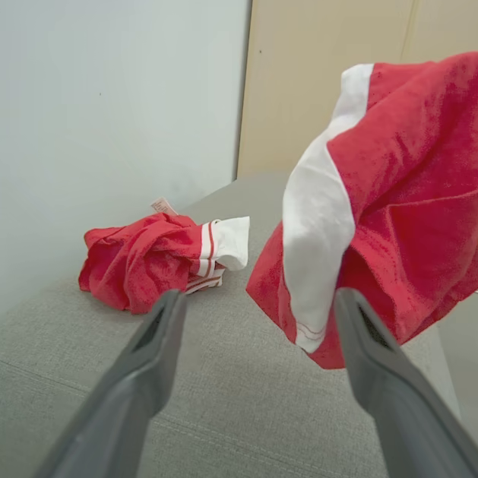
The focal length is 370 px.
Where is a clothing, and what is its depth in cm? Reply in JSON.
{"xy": [159, 254], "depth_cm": 39.9}
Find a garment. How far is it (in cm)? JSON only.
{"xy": [396, 171], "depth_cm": 16.9}
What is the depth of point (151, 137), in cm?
99.2
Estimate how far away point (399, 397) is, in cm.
7.3
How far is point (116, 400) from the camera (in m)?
0.069
